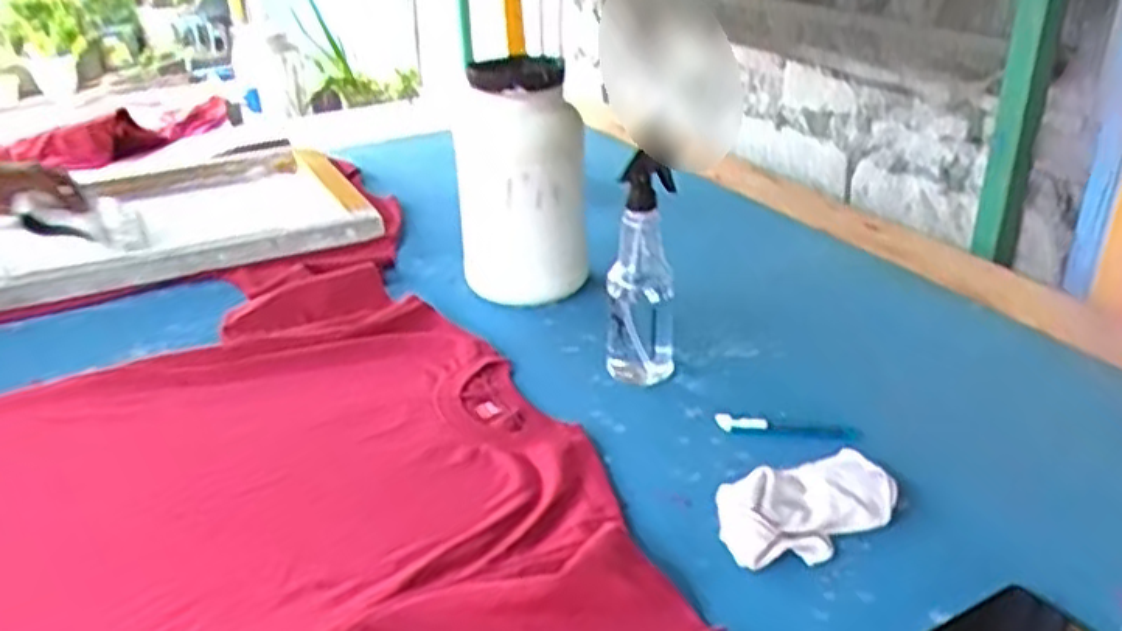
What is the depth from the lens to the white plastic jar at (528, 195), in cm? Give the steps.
Edge pixels: (516, 55), (524, 305)
Real size across the view ≈ 30.4 cm
Size in pixels = √((524 − 516)² + (305 − 55)²) = 250 px
Focal length ≈ 940 px
Depth = focal length × real size / size in pixels = 940 × 30.4 / 250 = 114.3 cm
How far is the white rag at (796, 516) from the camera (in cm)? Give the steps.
Edge pixels: (718, 531), (898, 492)
Real size across the view ≈ 14.8 cm
Size in pixels = √((898 − 718)² + (531 − 492)²) = 184 px
Depth = focal length × real size / size in pixels = 940 × 14.8 / 184 = 75.6 cm
